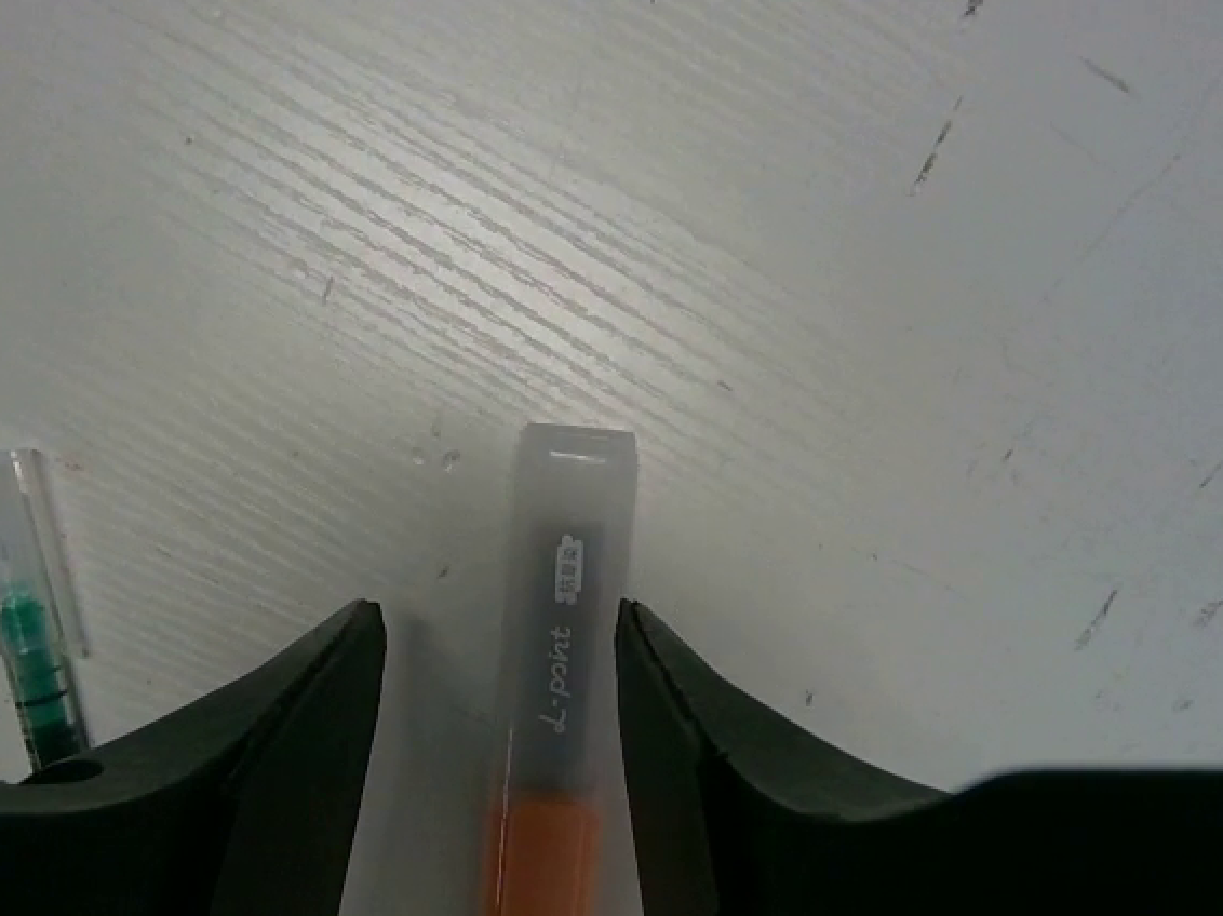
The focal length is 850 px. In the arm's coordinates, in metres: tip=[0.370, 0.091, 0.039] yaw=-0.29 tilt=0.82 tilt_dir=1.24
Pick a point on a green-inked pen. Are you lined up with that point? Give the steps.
Green-inked pen: pixel (22, 575)
Spot straight below the gripper: (498, 601)
Offset right in the picture ~ -0.096 m
Offset up in the picture ~ 0.005 m
Picture right, in the arm's axes = (cos(yaw), sin(yaw)) = (cos(-0.29), sin(-0.29)) = (0.958, -0.286)
Picture up, in the arm's axes = (-sin(yaw), cos(yaw)) = (0.286, 0.958)
Move = offset right * picture right + offset up * picture up = -0.096 * (0.958, -0.286) + 0.005 * (0.286, 0.958) = (-0.091, 0.032) m
Target = tip + move = (0.370, 0.091) + (-0.091, 0.032) = (0.279, 0.123) m
Distance to move = sqrt((-0.091)**2 + 0.032**2) = 0.096 m
Lined up (within 0.02 m)? 0.096 >= 0.02, so no
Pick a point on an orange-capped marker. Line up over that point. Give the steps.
Orange-capped marker: pixel (573, 474)
Spot straight below the gripper: (498, 601)
Offset right in the picture ~ 0.015 m
Offset up in the picture ~ 0.026 m
Picture right, in the arm's axes = (cos(yaw), sin(yaw)) = (cos(-0.29), sin(-0.29)) = (0.958, -0.286)
Picture up, in the arm's axes = (-sin(yaw), cos(yaw)) = (0.286, 0.958)
Move = offset right * picture right + offset up * picture up = 0.015 * (0.958, -0.286) + 0.026 * (0.286, 0.958) = (0.022, 0.021) m
Target = tip + move = (0.370, 0.091) + (0.022, 0.021) = (0.392, 0.112) m
Distance to move = sqrt(0.022**2 + 0.021**2) = 0.030 m
Lined up before moving (within 0.02 m)? 0.030 >= 0.02, so no
